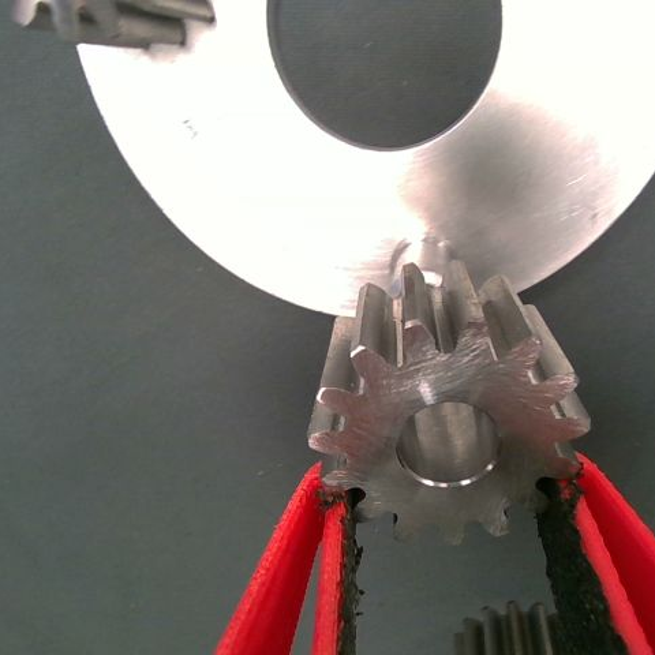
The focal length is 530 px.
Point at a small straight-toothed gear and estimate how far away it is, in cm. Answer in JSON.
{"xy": [468, 392], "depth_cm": 7.2}
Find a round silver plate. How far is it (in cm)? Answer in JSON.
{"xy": [311, 214], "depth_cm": 12.8}
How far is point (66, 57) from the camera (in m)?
0.12
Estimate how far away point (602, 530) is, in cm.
7.3
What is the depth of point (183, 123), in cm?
11.9
